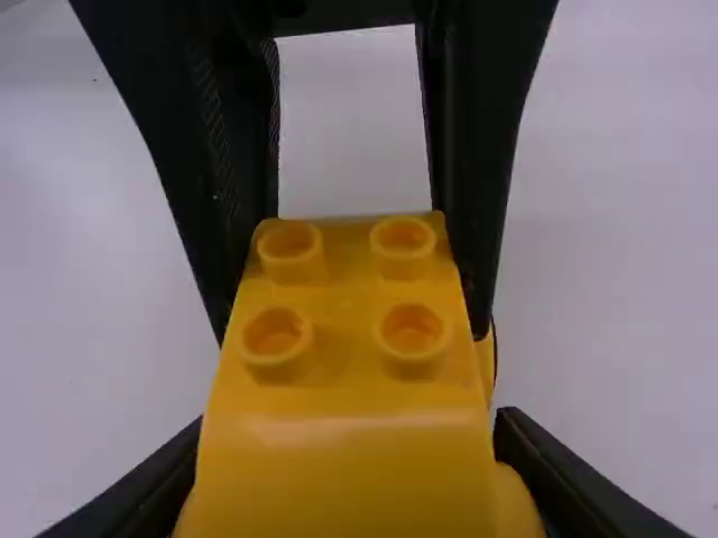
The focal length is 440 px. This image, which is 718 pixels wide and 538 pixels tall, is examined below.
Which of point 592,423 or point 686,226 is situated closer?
point 592,423

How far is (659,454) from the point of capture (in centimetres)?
10.5

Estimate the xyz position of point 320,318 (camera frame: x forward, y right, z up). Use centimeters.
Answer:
(6.6, -0.6, -0.7)

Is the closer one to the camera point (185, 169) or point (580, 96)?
point (185, 169)

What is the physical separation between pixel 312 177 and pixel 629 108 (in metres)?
0.18

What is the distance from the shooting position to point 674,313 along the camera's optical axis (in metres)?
0.14

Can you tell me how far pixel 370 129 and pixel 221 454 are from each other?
0.19m

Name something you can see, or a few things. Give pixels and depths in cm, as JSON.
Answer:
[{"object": "round studs", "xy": [411, 330], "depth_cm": 6.3}]

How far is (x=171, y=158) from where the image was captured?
62 millimetres

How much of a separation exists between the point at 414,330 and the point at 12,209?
19.6cm

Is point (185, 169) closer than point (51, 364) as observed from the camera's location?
Yes

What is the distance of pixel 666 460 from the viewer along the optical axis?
10.4 centimetres

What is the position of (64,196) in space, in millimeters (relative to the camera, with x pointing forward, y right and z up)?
(187, -127, 33)

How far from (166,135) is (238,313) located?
0.089 feet

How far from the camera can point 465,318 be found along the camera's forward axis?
6.5 cm

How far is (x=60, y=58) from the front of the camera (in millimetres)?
303

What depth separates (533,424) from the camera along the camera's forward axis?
0.08 metres

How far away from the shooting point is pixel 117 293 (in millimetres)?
147
